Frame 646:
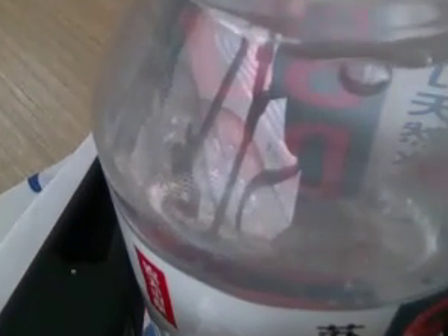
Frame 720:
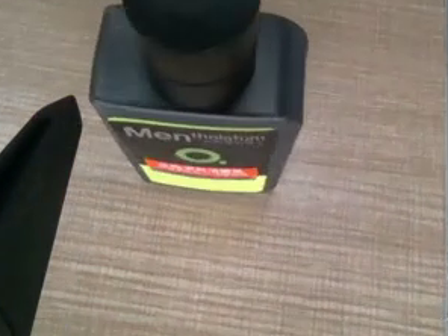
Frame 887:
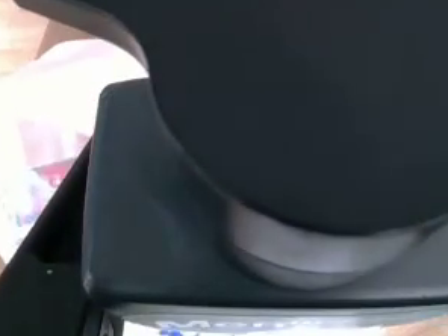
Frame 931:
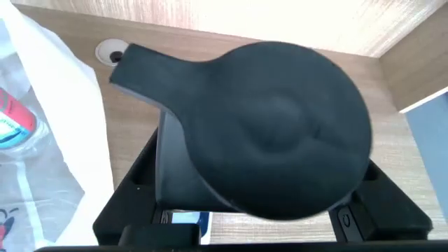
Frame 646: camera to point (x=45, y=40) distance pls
around 9.1 in
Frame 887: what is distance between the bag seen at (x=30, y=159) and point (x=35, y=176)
around 0.7 in
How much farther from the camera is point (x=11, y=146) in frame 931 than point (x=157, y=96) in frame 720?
6.1 in
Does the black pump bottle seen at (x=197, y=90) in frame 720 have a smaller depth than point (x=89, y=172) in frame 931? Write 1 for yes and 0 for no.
1
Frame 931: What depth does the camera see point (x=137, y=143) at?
around 13.8 in
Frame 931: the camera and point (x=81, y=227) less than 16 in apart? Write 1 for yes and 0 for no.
1
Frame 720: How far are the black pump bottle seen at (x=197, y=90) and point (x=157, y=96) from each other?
around 0.7 in
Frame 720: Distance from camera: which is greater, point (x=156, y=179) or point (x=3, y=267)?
point (x=156, y=179)
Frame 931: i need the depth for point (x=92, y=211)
around 11.1 in
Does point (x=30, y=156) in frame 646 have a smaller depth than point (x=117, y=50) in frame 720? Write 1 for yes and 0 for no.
0
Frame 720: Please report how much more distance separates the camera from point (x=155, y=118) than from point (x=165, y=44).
around 1.5 in
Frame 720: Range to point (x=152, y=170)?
around 8.1 in
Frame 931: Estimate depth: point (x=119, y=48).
around 15.7 in
